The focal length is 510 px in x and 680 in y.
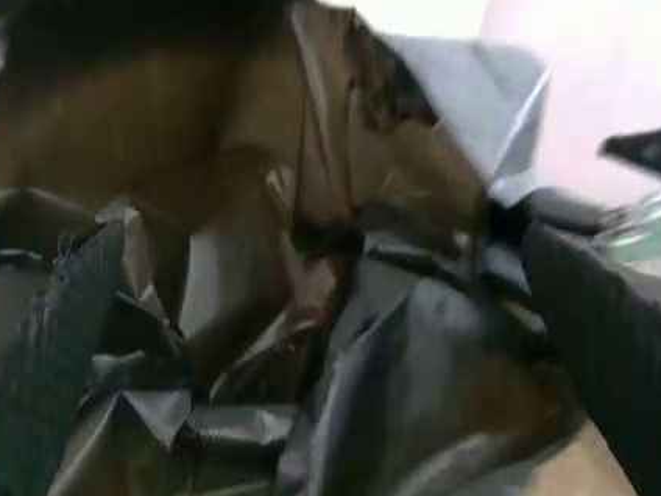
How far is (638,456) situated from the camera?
0.095 m

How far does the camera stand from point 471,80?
0.247 m

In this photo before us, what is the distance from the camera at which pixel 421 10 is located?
66.6 cm

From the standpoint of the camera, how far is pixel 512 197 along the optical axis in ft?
0.754

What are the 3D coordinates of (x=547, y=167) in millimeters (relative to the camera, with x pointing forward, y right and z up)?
(709, 292, 81)

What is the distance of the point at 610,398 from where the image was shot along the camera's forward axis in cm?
10.2

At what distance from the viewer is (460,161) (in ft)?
0.778

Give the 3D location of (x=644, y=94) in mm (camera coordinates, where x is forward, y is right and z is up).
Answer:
(593, 349, 129)

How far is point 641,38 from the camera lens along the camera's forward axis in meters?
0.585

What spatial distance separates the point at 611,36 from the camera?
1.993 feet

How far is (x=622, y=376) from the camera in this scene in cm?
9.9
